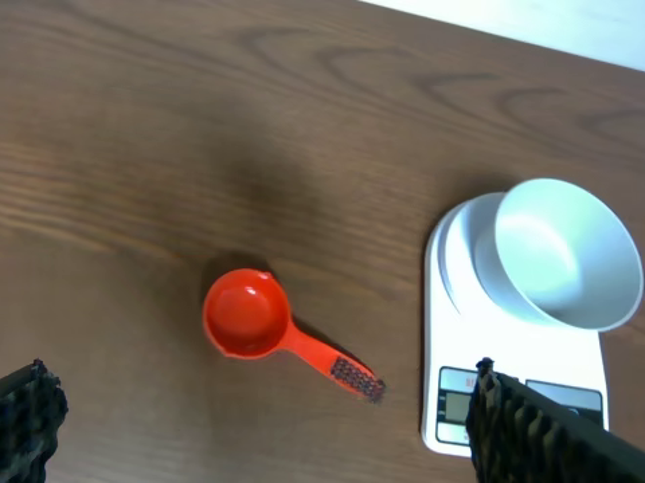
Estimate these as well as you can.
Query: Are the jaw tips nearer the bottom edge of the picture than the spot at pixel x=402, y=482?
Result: No.
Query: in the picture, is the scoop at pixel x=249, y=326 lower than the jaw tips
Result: No.
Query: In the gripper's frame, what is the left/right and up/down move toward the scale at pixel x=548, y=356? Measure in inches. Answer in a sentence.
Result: Shift 9.0 inches right and 6.6 inches down.
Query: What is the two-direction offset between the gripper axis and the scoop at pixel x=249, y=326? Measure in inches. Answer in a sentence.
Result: It's 0.6 inches left and 5.3 inches down in the gripper's frame.
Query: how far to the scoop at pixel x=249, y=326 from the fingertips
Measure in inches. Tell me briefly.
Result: 9.6 inches in a straight line.
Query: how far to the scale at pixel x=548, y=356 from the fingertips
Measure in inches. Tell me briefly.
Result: 13.8 inches in a straight line.
